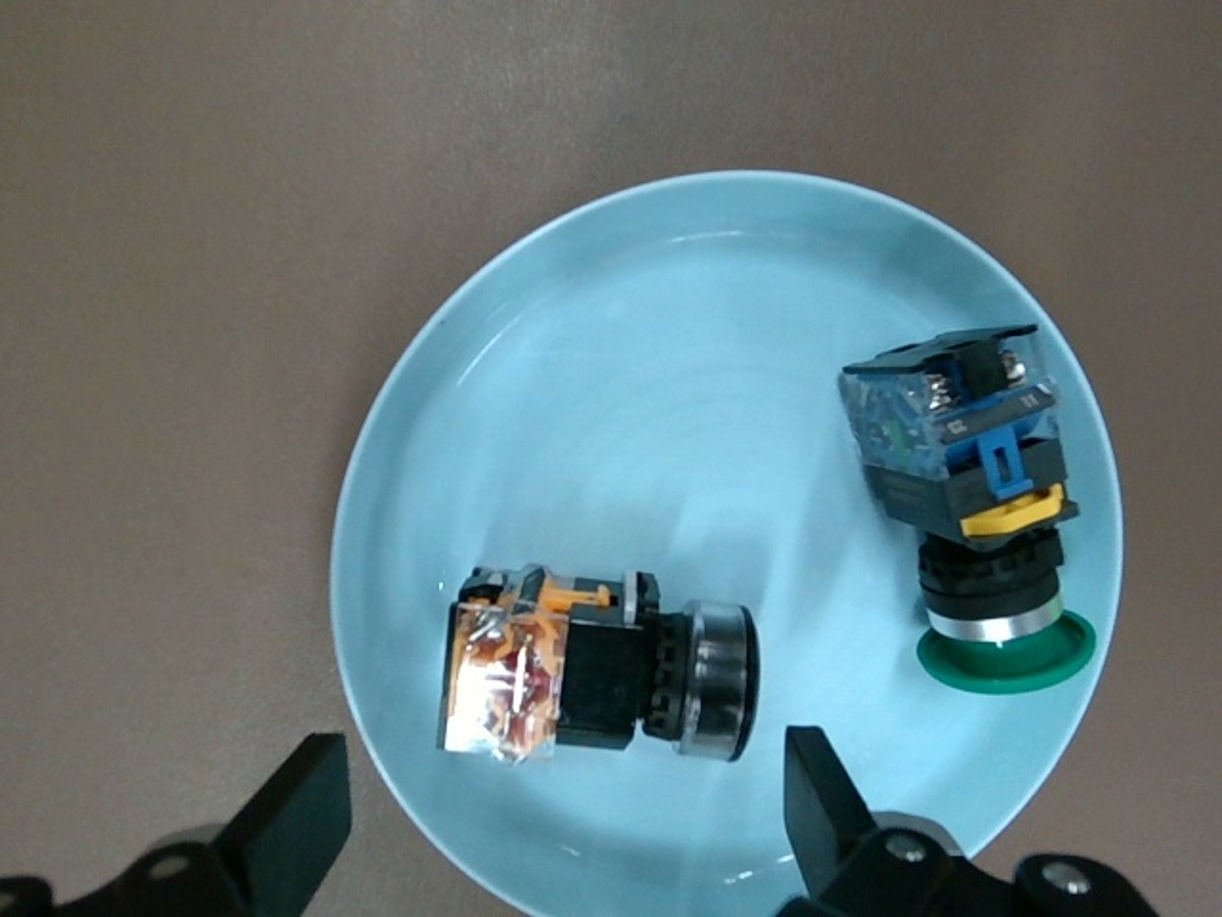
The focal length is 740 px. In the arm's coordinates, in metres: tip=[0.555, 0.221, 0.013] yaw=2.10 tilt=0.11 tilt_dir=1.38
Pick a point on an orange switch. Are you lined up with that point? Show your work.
Orange switch: at (571, 669)
Spot straight below the gripper: (570, 746)
Error right in the image ≈ 0.000 m
Error up in the image ≈ 0.022 m
Image right, in the arm's axes = (cos(yaw), sin(yaw)) = (cos(2.10), sin(2.10)) = (-0.505, 0.863)
Image up, in the arm's axes = (-sin(yaw), cos(yaw)) = (-0.863, -0.505)
Move = error right × image right + error up × image up = 0.000 × (-0.505, 0.863) + 0.022 × (-0.863, -0.505) = (-0.019, -0.011) m
Target = tip + move = (0.555, 0.221) + (-0.019, -0.011) = (0.536, 0.210) m
Distance to move = √((-0.019)² + (-0.011)²) = 0.022 m
Lined up (within 0.02 m)? 0.022 ≥ 0.02, so no
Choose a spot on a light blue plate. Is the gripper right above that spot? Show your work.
Light blue plate: at (629, 323)
Spot straight below the gripper: (570, 746)
Error right in the image ≈ 0.016 m
Error up in the image ≈ 0.093 m
Image right, in the arm's axes = (cos(yaw), sin(yaw)) = (cos(2.10), sin(2.10)) = (-0.505, 0.863)
Image up, in the arm's axes = (-sin(yaw), cos(yaw)) = (-0.863, -0.505)
Move = error right × image right + error up × image up = 0.016 × (-0.505, 0.863) + 0.093 × (-0.863, -0.505) = (-0.088, -0.033) m
Target = tip + move = (0.555, 0.221) + (-0.088, -0.033) = (0.467, 0.188) m
Distance to move = √((-0.088)² + (-0.033)²) = 0.094 m
Lined up (within 0.02 m)? 0.094 ≥ 0.02, so no
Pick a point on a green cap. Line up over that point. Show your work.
Green cap: at (1012, 661)
Spot straight below the gripper: (570, 746)
Error right in the image ≈ 0.099 m
Error up in the image ≈ 0.016 m
Image right, in the arm's axes = (cos(yaw), sin(yaw)) = (cos(2.10), sin(2.10)) = (-0.505, 0.863)
Image up, in the arm's axes = (-sin(yaw), cos(yaw)) = (-0.863, -0.505)
Move = error right × image right + error up × image up = 0.099 × (-0.505, 0.863) + 0.016 × (-0.863, -0.505) = (-0.064, 0.077) m
Target = tip + move = (0.555, 0.221) + (-0.064, 0.077) = (0.491, 0.298) m
Distance to move = √((-0.064)² + 0.077²) = 0.100 m
Lined up to begin with (within 0.02 m)? 0.100 ≥ 0.02, so no
